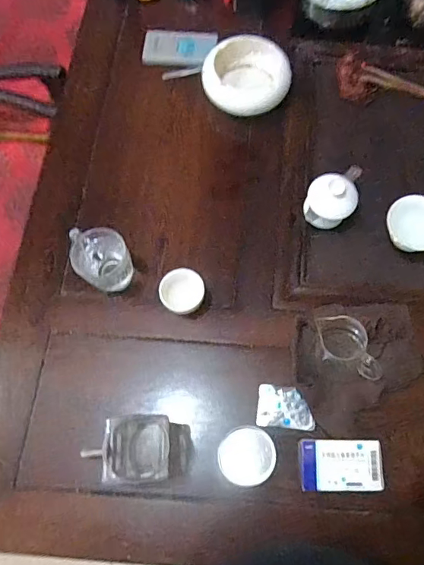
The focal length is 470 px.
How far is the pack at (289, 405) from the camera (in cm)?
66.6
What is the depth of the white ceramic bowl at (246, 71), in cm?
83.2
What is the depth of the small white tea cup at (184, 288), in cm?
69.7
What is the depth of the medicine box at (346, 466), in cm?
64.3
